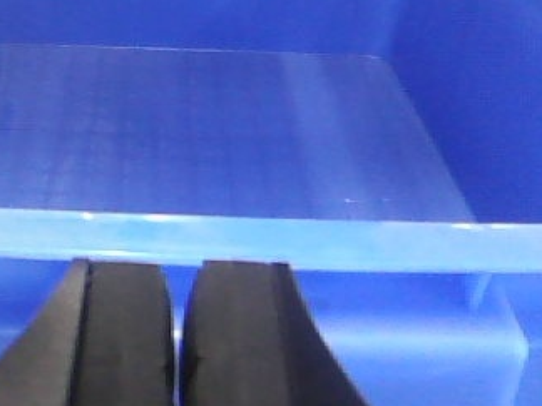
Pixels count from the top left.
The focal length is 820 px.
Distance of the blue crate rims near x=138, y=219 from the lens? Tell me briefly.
7.2 inches.

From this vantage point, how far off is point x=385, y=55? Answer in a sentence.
It's about 23.6 inches away.

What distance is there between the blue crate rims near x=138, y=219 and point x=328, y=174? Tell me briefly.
approx 11.8 inches

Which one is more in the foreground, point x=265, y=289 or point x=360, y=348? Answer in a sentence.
The nearer one is point x=265, y=289.

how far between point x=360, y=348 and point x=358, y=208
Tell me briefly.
Around 10.5 inches, point to point.

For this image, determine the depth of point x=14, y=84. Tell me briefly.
Somewhere near 20.5 inches.

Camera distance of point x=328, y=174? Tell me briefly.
Somewhere near 18.8 inches.

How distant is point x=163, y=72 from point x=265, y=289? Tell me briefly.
18.2 inches or so.

